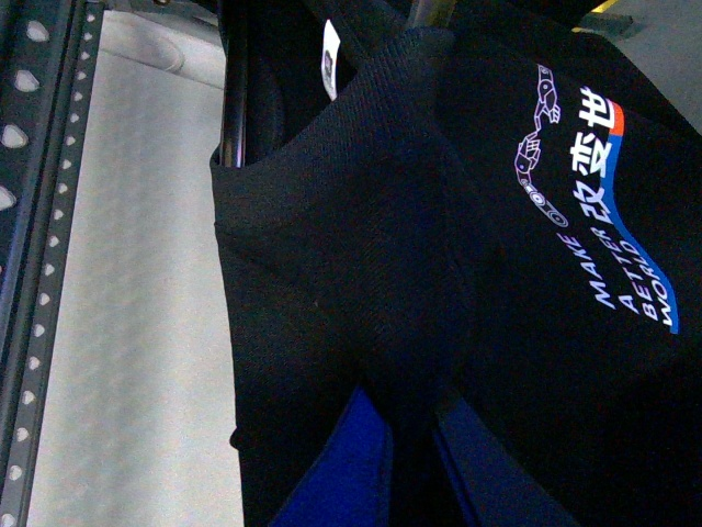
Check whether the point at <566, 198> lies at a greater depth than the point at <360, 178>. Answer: Yes.
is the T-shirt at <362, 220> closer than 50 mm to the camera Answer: No.
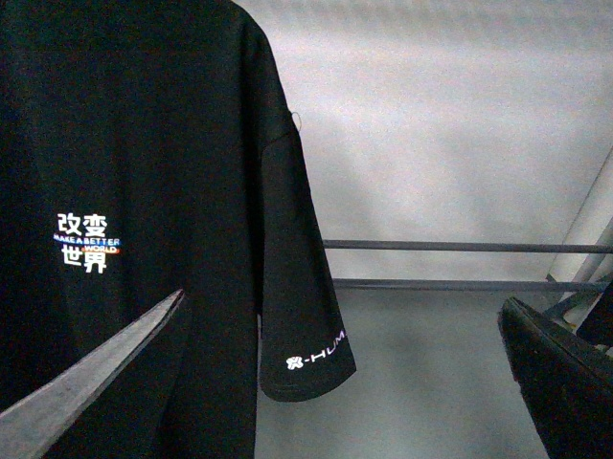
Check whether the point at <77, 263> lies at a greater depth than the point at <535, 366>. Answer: Yes.
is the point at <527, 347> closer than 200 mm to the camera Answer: Yes.
